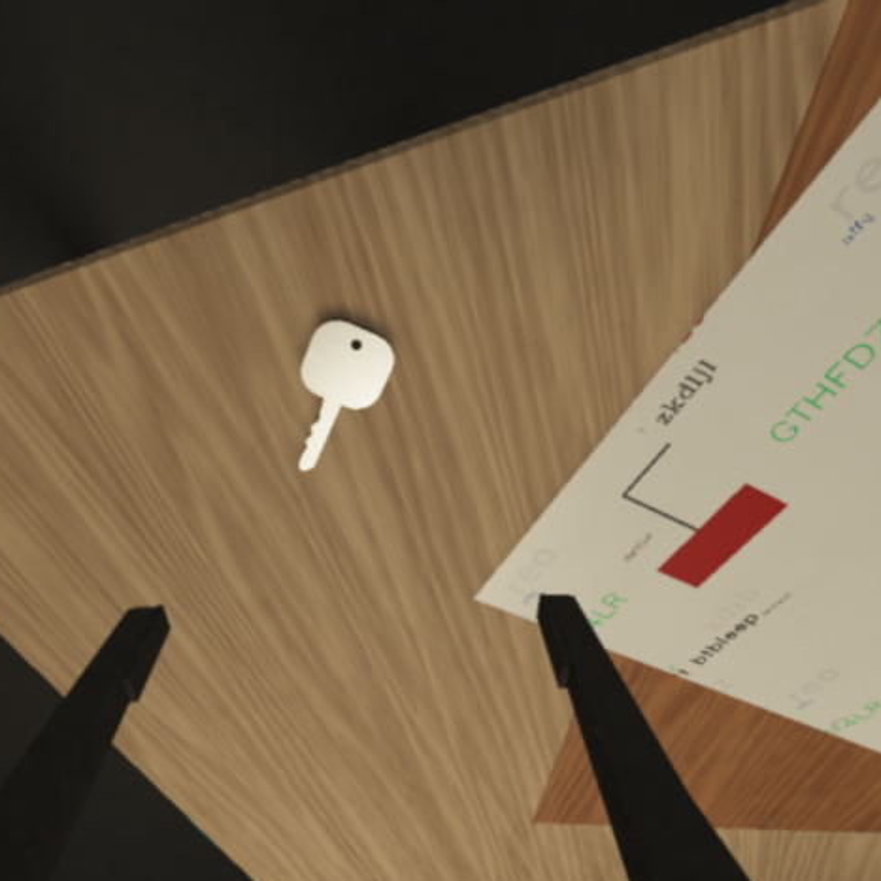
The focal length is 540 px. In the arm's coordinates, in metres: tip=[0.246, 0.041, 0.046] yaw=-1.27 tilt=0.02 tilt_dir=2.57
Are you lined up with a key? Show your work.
Key: pixel (342, 374)
Spot straight below the gripper: (371, 413)
Gap right in the image ≈ -0.008 m
Gap up in the image ≈ 0.017 m
Image right, in the arm's axes = (cos(yaw), sin(yaw)) = (cos(-1.27), sin(-1.27)) = (0.296, -0.955)
Image up, in the arm's axes = (-sin(yaw), cos(yaw)) = (0.955, 0.296)
Move = gap right × image right + gap up × image up = -0.008 × (0.296, -0.955) + 0.017 × (0.955, 0.296) = (0.014, 0.013) m
New position = tip + move = (0.246, 0.041) + (0.014, 0.013) = (0.260, 0.054) m
Length of the move = √(0.014² + 0.013²) = 0.019 m
Lined up (within 0.02 m)? 0.019 < 0.02, so yes
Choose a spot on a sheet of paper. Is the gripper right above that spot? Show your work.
Sheet of paper: pixel (817, 468)
Spot straight below the gripper: (371, 413)
Gap right in the image ≈ 0.170 m
Gap up in the image ≈ -0.026 m
Image right, in the arm's axes = (cos(yaw), sin(yaw)) = (cos(-1.27), sin(-1.27)) = (0.296, -0.955)
Image up, in the arm's axes = (-sin(yaw), cos(yaw)) = (0.955, 0.296)
Move = gap right × image right + gap up × image up = 0.170 × (0.296, -0.955) + (-0.026) × (0.955, 0.296) = (0.025, -0.170) m
New position = tip + move = (0.246, 0.041) + (0.025, -0.170) = (0.271, -0.129) m
Length of the move = √(0.025² + (-0.170)²) = 0.172 m
Lined up (within 0.02 m)? 0.172 ≥ 0.02, so no
